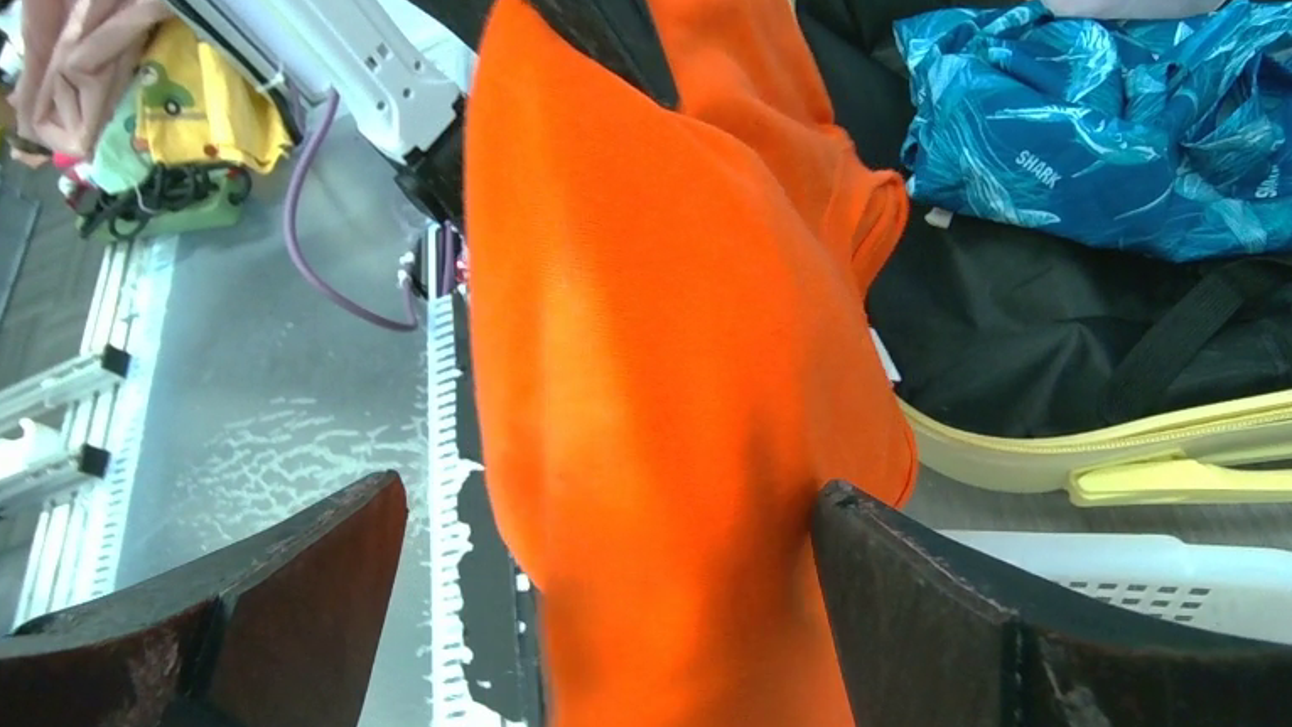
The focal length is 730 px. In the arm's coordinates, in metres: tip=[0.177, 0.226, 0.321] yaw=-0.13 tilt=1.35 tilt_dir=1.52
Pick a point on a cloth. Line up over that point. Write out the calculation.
Cloth: pixel (685, 395)
Going straight down, the gripper lands at: (605, 493)
Offset right in the picture ~ 0.023 m
Offset up in the picture ~ 0.007 m
Picture right, in the arm's axes = (cos(yaw), sin(yaw)) = (cos(-0.13), sin(-0.13)) = (0.992, -0.130)
Picture up, in the arm's axes = (-sin(yaw), cos(yaw)) = (0.130, 0.992)
Move = offset right * picture right + offset up * picture up = 0.023 * (0.992, -0.130) + 0.007 * (0.130, 0.992) = (0.024, 0.004) m
Target = tip + move = (0.177, 0.226) + (0.024, 0.004) = (0.201, 0.230) m
Length of the move = sqrt(0.024**2 + 0.004**2) = 0.024 m
Lined up to begin with (within 0.02 m)? 0.024 >= 0.02, so no
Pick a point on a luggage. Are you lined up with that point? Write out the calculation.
Luggage: pixel (1119, 375)
Going straight down, the gripper lands at: (605, 493)
Offset right in the picture ~ 0.182 m
Offset up in the picture ~ 0.124 m
Picture right, in the arm's axes = (cos(yaw), sin(yaw)) = (cos(-0.13), sin(-0.13)) = (0.992, -0.130)
Picture up, in the arm's axes = (-sin(yaw), cos(yaw)) = (0.130, 0.992)
Move = offset right * picture right + offset up * picture up = 0.182 * (0.992, -0.130) + 0.124 * (0.130, 0.992) = (0.197, 0.099) m
Target = tip + move = (0.177, 0.226) + (0.197, 0.099) = (0.374, 0.325) m
Length of the move = sqrt(0.197**2 + 0.099**2) = 0.220 m
Lined up (within 0.02 m)? 0.220 >= 0.02, so no
